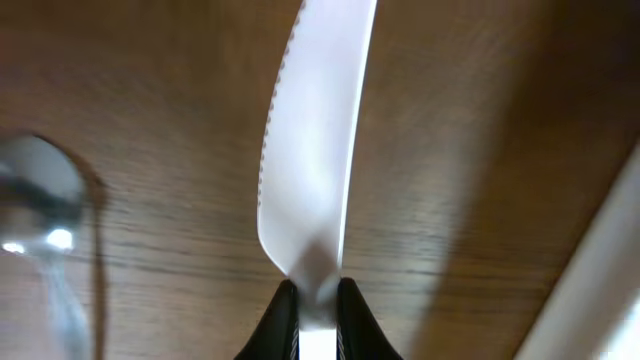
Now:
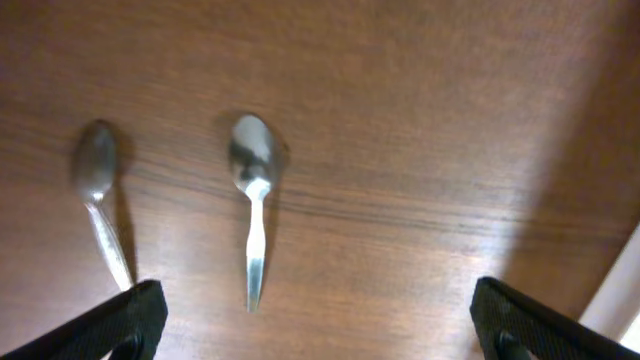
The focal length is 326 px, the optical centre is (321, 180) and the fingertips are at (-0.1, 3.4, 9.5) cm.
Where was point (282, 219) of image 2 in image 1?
[114, 279]
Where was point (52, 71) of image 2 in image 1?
out of view
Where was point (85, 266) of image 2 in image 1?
out of view
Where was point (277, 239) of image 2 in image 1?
[111, 304]
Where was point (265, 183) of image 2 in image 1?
[69, 232]
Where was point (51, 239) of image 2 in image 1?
out of view
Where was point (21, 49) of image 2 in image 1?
out of view
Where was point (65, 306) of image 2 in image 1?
out of view
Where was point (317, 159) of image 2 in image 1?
[148, 198]
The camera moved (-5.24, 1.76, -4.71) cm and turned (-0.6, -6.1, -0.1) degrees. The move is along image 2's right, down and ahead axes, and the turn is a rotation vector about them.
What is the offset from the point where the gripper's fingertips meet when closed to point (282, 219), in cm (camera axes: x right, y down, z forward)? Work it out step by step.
Match in image 1: (114, 279)
Lens distortion: small
Corrected for the turn = (114, 279) rotated by (0.6, 6.1, 0.1) degrees = (160, 269)
Disparity in x = 160 - 282 = -122 px
Pixels from centre = 160 - 321 = -161 px
Depth = (focal length * move right - pixels from centre * move ahead) / disparity = (326 * (-5.24) - (-161) * (-4.71)) / (-122) = (-1708.24 - 758.31) / (-122) = -2466.55 / (-122) = 20.2 cm
Right of the camera = (x - centre x) * depth / focal length = (282 - 321) * 20.2 / 326 = -2.4 cm
Down from the camera = (y - centre y) * depth / focal length = (219 - 180) * 20.2 / 326 = 2.4 cm
Offset = (right, down, depth) - fingertips = (-2.4, 2.4, 20.2) - (-0.1, 3.4, 9.5) = (-2.3, -1.0, 10.7) cm
Would the fingertips close on that exact spot? no
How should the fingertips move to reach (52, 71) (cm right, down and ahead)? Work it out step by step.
Match in image 1: out of view, so can't triangulate
Depth by eye ~ 16.7 cm
Right of the camera ~ -14.0 cm
Down from the camera ~ -5.7 cm
Offset = (right, down, depth) - fingertips = (-14.0, -5.7, 16.7) - (-0.1, 3.4, 9.5) = (-13.9, -9.1, 7.2) cm
Would the fingertips close on that exact spot? no
